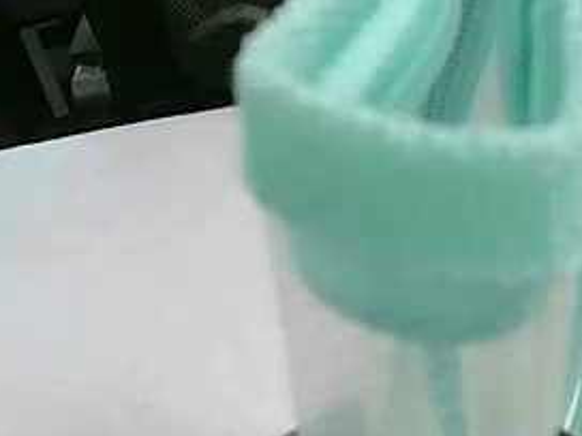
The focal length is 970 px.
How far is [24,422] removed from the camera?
27.5 centimetres

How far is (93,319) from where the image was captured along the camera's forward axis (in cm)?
29.7

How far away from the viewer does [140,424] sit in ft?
0.88

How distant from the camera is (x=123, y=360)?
28.5 centimetres

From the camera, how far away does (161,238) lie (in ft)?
1.04

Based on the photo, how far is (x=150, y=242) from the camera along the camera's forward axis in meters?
0.32

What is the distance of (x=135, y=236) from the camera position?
0.32 m

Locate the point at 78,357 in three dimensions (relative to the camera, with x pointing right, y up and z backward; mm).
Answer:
(-60, -40, -288)

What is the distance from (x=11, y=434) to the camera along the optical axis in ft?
0.89

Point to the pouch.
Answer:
[409,206]
